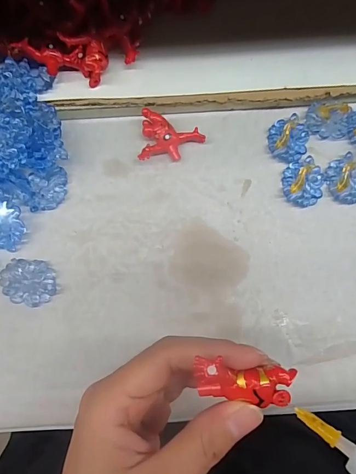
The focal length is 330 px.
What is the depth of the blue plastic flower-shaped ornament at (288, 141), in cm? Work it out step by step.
Opposite edges: (293, 113), (293, 162)
Physical size ≈ 3.7 cm
Size in pixels = 162 − 113 = 49 px
Distance from the camera = focal length × physical size ÷ size in pixels = 330 × 3.7 ÷ 49 = 24.9 cm
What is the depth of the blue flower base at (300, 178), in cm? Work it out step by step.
Opposite edges: (308, 155), (307, 207)
Physical size ≈ 3.7 cm
Size in pixels = √((308 − 307)² + (207 − 155)²) = 52 px
Distance from the camera = focal length × physical size ÷ size in pixels = 330 × 3.7 ÷ 52 = 23.5 cm
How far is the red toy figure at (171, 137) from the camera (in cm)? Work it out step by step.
Opposite edges: (143, 135), (205, 135)
Physical size ≈ 4.6 cm
Size in pixels = 205 − 143 = 62 px
Distance from the camera = focal length × physical size ÷ size in pixels = 330 × 4.6 ÷ 62 = 24.5 cm
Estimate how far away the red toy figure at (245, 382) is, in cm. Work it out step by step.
Opposite edges: (193, 367), (292, 382)
Physical size ≈ 4.2 cm
Size in pixels = √((292 − 193)² + (382 − 367)²) = 100 px
Distance from the camera = focal length × physical size ÷ size in pixels = 330 × 4.2 ÷ 100 = 13.9 cm
